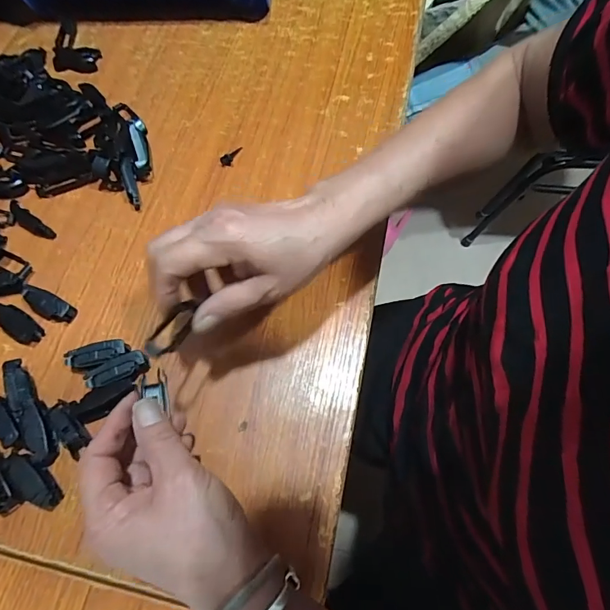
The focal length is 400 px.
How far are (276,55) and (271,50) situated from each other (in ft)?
0.04

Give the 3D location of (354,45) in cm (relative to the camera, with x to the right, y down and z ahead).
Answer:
(5.8, -30.8, 47.7)

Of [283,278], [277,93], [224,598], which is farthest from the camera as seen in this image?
[277,93]

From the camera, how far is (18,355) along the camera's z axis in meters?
0.35

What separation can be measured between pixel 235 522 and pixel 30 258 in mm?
322

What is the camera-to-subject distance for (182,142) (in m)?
0.44

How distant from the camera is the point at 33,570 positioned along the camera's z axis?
0.941 ft

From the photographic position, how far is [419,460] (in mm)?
381

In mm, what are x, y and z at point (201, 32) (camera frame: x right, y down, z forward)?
(-129, -340, 502)

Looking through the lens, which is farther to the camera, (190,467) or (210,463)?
(210,463)

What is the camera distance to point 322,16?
0.51m

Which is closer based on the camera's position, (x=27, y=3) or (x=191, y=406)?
(x=191, y=406)

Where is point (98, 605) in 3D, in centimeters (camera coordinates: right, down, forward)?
(-14.3, 20.8, 27.8)

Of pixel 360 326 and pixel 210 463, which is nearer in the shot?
pixel 210 463

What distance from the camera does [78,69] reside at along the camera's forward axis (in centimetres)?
48.0

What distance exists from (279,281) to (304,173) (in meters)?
0.20

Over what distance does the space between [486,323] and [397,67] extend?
35.2 centimetres

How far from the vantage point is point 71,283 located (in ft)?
1.23

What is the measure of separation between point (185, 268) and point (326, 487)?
0.632ft

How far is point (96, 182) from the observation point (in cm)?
41.5

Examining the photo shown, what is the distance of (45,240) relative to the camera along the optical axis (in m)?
0.39

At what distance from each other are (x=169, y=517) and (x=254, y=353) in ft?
0.51

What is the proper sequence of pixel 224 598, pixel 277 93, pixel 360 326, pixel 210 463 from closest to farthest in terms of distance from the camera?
1. pixel 224 598
2. pixel 210 463
3. pixel 360 326
4. pixel 277 93
